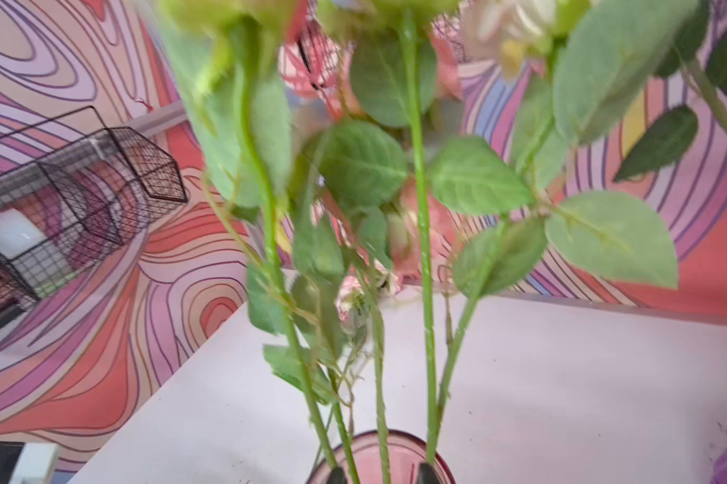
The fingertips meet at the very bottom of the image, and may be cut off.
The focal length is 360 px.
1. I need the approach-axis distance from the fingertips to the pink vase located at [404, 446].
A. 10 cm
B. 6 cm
A. 10 cm
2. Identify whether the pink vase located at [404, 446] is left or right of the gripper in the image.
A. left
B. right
B. right
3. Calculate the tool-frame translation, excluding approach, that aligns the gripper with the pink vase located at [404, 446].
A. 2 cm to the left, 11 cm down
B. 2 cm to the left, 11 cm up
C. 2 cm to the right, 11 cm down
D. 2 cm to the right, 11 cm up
C. 2 cm to the right, 11 cm down
